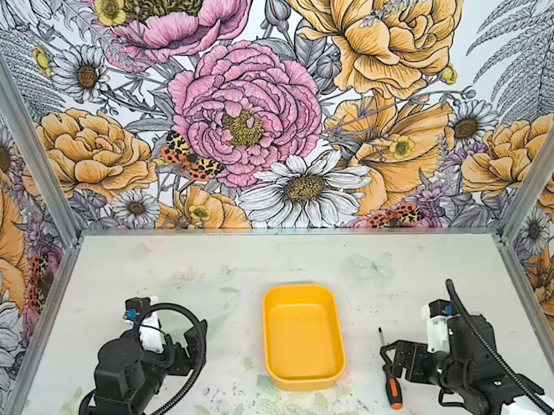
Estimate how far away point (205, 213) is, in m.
1.237
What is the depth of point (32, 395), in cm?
94.9
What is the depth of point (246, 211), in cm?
123.4
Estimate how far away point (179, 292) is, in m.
1.115
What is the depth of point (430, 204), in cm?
122.4
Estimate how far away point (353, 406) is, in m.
0.925
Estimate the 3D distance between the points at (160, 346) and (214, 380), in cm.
27.8
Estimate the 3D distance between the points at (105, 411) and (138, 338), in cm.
11.5
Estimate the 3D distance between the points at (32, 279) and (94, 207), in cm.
25.4
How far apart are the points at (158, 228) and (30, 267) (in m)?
0.343
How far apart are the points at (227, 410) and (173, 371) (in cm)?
21.1
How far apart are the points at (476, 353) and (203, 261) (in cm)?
69.6
